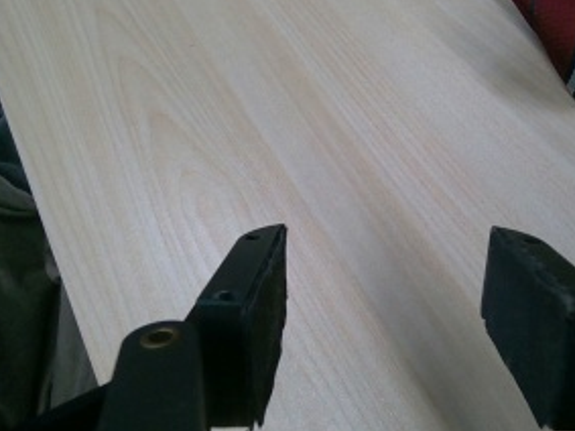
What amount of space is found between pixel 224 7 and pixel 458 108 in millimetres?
125

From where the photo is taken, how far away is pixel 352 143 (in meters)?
0.174

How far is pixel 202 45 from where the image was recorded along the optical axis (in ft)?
0.709

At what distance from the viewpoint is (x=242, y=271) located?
3.25 inches

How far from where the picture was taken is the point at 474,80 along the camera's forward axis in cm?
16.5

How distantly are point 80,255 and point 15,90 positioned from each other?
0.359 feet

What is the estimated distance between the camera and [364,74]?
0.182 m

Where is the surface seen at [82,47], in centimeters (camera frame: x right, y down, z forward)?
(-10.4, -8.6, 24.3)

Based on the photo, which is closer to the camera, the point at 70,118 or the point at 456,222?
the point at 456,222

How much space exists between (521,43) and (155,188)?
0.161 metres

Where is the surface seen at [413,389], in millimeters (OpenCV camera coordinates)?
(41, 56, 138)

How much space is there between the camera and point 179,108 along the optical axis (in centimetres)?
20.8

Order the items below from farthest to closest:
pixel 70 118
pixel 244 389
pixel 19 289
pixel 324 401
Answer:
pixel 19 289 → pixel 70 118 → pixel 324 401 → pixel 244 389

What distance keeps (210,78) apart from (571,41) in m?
0.147

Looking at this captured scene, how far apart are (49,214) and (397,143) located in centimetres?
15.7

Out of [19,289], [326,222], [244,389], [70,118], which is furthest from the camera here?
[19,289]

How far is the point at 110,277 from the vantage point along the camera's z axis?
0.191 meters

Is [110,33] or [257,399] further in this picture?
[110,33]

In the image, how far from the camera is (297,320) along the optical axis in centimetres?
15.9

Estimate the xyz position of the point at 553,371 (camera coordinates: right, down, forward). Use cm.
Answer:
(4.4, 2.6, 6.7)

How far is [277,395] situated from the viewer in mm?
152

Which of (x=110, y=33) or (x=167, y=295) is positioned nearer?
(x=167, y=295)

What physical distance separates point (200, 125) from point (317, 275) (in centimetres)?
8.8
